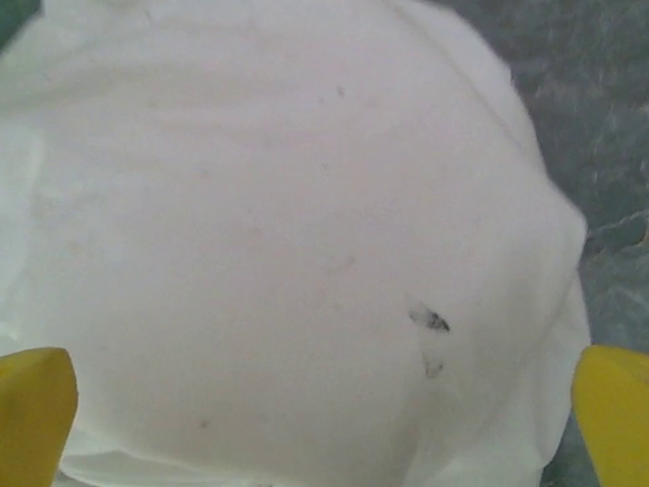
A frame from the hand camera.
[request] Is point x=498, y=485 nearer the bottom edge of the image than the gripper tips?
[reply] Yes.
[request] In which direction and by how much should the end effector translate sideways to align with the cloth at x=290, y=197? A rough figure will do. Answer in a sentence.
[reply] The lateral shift required before the jaws line up with the cloth at x=290, y=197 is 0.01m to the left.
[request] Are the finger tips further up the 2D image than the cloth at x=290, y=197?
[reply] No.
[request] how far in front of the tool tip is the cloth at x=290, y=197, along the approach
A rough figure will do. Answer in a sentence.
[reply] In the pointing direction, the distance still to close between the jaws and the cloth at x=290, y=197 is 0.07m.
